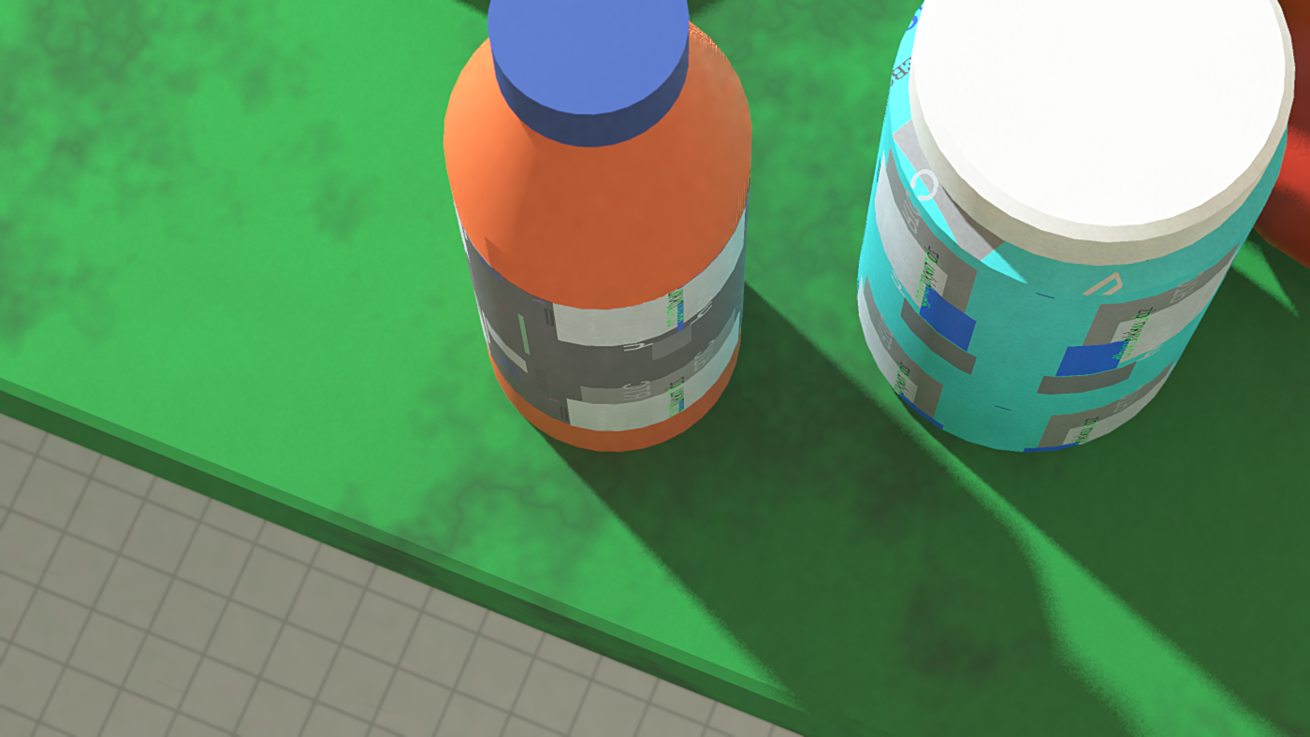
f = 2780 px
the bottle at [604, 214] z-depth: 0.437 m
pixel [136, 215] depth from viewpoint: 0.563 m
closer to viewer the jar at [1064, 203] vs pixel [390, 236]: The jar at [1064, 203]
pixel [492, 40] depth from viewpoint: 0.413 m
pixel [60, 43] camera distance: 0.575 m
